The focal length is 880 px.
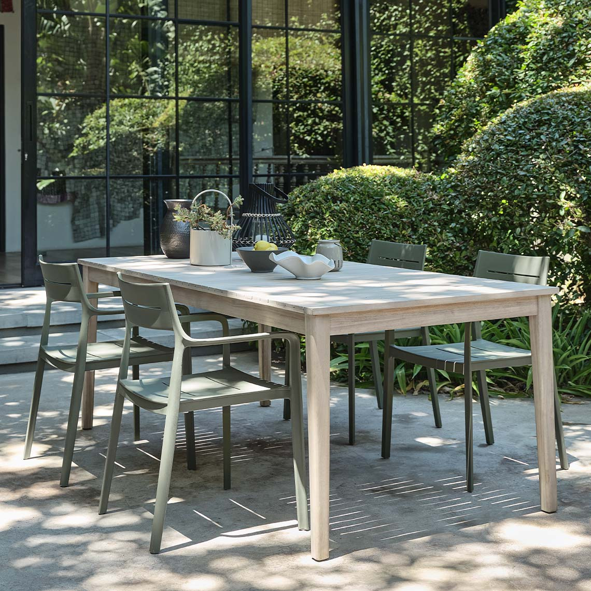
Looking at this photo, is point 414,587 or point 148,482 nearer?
point 414,587

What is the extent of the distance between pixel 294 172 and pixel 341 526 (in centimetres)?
490

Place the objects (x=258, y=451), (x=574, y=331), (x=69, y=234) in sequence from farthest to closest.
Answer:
(x=69, y=234) → (x=574, y=331) → (x=258, y=451)

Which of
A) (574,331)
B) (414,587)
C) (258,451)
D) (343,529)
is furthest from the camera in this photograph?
(574,331)

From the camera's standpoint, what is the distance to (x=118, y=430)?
3121 millimetres

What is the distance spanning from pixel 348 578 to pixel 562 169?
3.34 meters

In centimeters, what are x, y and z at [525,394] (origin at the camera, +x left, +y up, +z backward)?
(-127, -55, -488)

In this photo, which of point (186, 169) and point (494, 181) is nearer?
point (494, 181)

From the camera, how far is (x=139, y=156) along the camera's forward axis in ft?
23.0

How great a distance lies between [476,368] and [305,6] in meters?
4.99

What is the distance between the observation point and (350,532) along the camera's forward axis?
117 inches

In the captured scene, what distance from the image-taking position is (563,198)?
517cm

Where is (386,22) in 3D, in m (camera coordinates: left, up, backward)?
(-0.80, 2.41, -7.79)

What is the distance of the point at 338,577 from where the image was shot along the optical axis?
103 inches

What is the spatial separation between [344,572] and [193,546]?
0.52 metres

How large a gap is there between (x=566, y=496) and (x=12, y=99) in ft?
25.7

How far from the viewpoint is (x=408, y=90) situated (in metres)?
7.86

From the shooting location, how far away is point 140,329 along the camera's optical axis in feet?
20.6

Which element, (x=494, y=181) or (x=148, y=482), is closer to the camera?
(x=148, y=482)

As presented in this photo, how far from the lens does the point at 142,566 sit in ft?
8.87

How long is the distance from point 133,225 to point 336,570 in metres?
4.76

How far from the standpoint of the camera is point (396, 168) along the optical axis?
21.4 feet

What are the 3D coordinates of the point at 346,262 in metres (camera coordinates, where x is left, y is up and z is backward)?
(-0.24, 0.16, -4.21)
